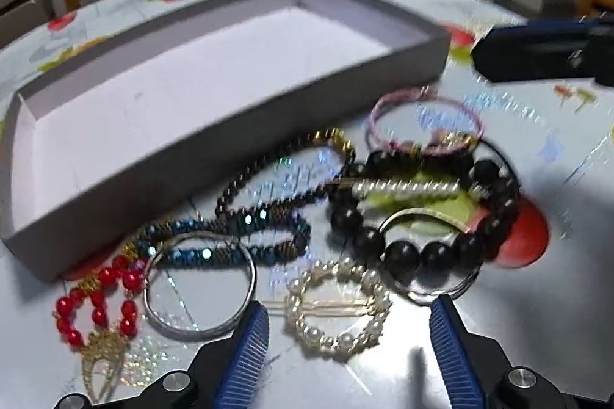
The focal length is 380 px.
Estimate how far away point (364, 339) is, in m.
0.13
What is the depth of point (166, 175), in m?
0.16
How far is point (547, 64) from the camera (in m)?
0.11
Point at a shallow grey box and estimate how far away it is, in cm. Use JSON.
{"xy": [50, 239], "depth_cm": 12.8}
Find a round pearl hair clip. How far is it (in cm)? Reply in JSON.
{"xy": [345, 344], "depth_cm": 13.3}
